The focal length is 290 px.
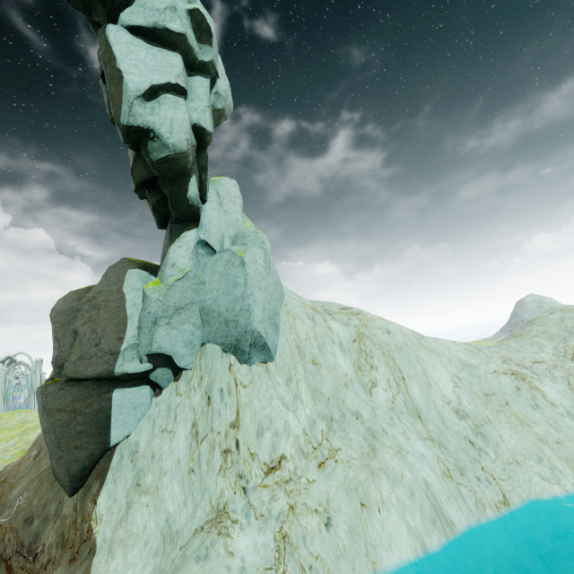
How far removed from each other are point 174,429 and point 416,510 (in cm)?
1102

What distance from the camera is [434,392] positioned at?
1552 cm

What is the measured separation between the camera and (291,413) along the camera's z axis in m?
13.7

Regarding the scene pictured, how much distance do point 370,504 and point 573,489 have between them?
9216 millimetres

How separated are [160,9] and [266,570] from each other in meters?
22.9

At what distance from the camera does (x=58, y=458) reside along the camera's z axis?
44.1 feet

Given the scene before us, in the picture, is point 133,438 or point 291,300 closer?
point 133,438

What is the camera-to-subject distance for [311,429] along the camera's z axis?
43.6 ft

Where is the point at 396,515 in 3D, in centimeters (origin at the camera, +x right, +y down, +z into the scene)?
(414, 859, 1080)

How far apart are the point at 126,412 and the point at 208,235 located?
10082 mm

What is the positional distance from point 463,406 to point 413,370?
3.05m

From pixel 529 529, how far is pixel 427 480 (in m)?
4.24

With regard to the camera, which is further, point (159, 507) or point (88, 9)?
point (88, 9)

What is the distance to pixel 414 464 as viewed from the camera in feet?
40.4

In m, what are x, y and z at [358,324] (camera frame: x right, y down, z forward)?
(4.42, 2.31, 17.78)

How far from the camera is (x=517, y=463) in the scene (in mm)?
13289

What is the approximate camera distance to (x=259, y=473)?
1233cm

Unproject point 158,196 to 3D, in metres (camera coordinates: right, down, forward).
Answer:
(-6.79, -4.76, 15.14)

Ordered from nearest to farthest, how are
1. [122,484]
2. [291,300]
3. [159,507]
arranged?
[159,507] < [122,484] < [291,300]

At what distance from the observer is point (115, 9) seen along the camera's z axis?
1305cm

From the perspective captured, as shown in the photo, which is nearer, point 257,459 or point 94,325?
point 257,459

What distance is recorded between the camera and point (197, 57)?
567 inches

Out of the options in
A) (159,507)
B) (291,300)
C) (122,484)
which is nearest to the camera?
(159,507)
